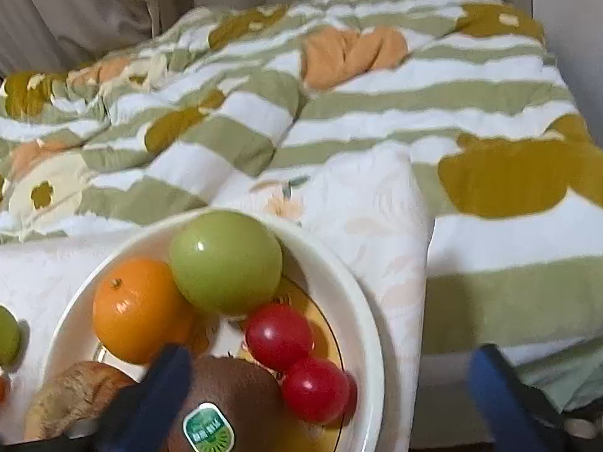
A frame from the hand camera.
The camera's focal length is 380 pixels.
Input: Teleop here, how wide is the tomato at pixel [314, 387] so I can set the jaws, in centimeters?
Output: The tomato at pixel [314, 387] is roughly 2.7 cm across.
Input: The tomato at pixel [314, 387] is how far from the camera, in centimeters?
Output: From the viewpoint of this photo, the tomato at pixel [314, 387] is 13.7 cm away.
